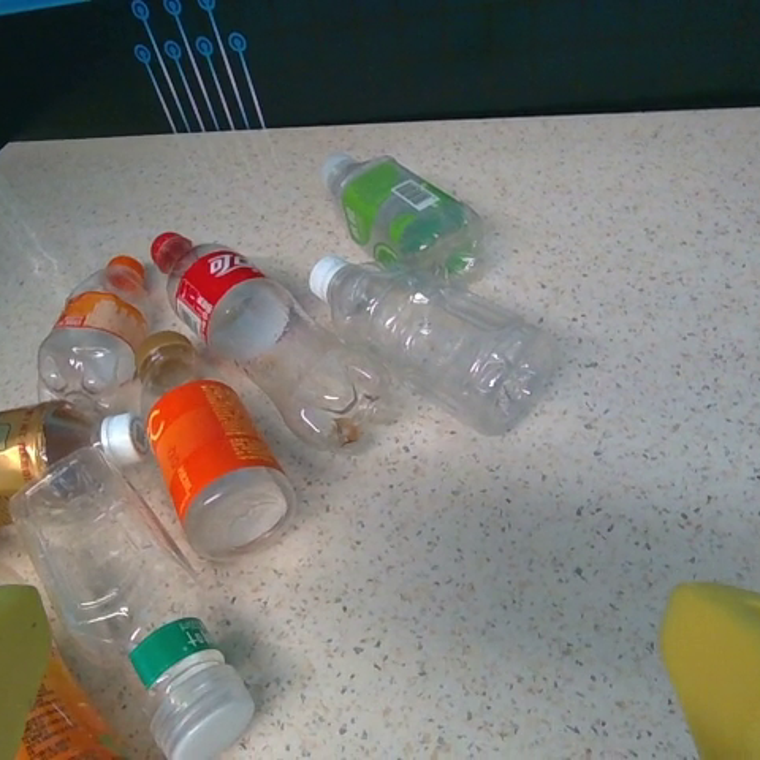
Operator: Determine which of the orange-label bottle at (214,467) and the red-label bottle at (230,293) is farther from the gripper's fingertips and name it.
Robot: red-label bottle
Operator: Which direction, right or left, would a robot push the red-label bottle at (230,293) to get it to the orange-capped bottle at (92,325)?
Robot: left
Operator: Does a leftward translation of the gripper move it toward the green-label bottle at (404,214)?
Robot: No.
